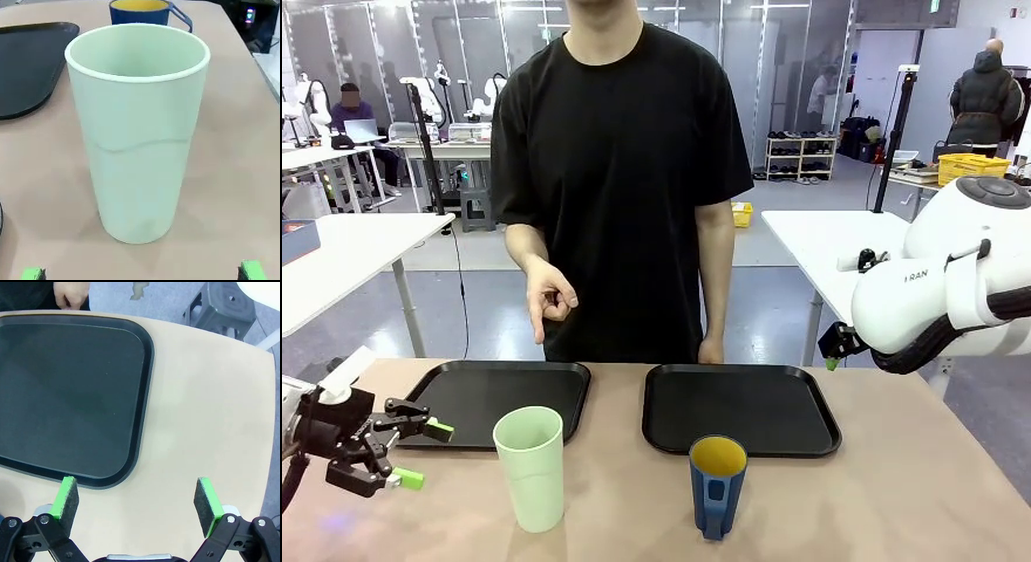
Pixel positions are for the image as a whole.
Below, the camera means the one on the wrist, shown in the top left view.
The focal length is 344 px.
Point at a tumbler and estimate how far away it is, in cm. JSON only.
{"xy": [136, 129], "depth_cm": 19.6}
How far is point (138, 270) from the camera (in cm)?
26.8
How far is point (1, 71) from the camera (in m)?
0.513
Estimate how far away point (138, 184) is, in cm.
23.3
